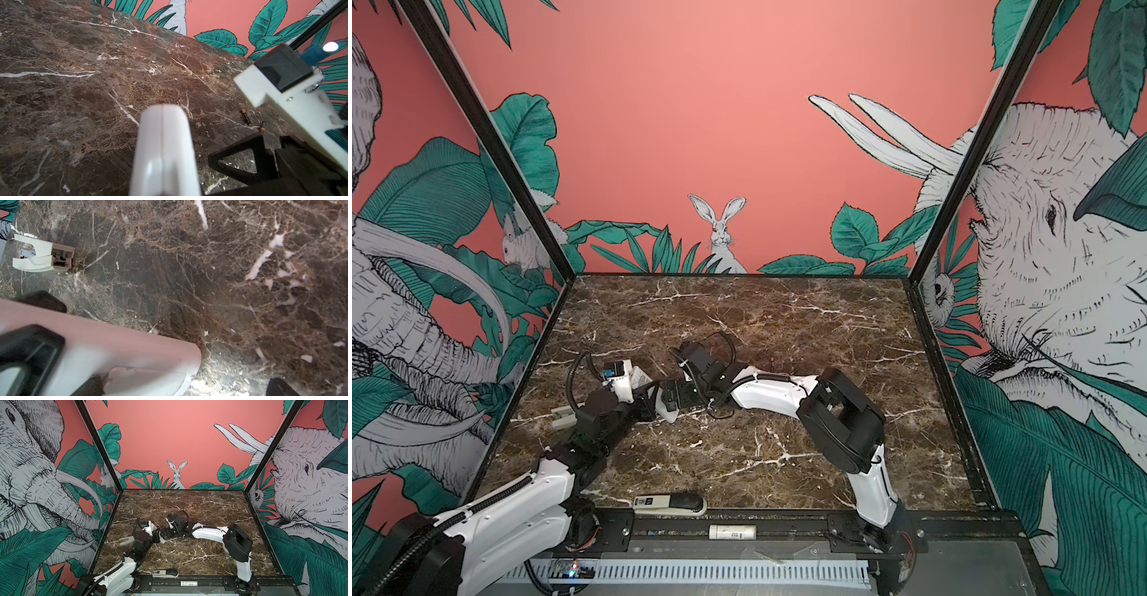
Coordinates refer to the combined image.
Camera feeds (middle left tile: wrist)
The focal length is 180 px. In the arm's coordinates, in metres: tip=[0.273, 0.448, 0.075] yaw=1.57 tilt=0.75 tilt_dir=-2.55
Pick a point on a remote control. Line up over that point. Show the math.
Remote control: pixel (123, 349)
Going straight down, the gripper lands at: (216, 360)
Error right in the picture ≈ -0.027 m
Error up in the picture ≈ 0.019 m
Picture right, in the arm's axes = (cos(yaw), sin(yaw)) = (cos(1.57), sin(1.57)) = (0.001, 1.000)
Picture up, in the arm's axes = (-sin(yaw), cos(yaw)) = (-1.000, 0.001)
Move = error right * picture right + error up * picture up = -0.027 * (0.001, 1.000) + 0.019 * (-1.000, 0.001) = (-0.019, -0.027) m
New position = tip + move = (0.273, 0.448) + (-0.019, -0.027) = (0.254, 0.421) m
Length of the move = sqrt((-0.019)^2 + (-0.027)^2) = 0.033 m
Already lined up (within 0.02 m)? 0.033 >= 0.02, so no
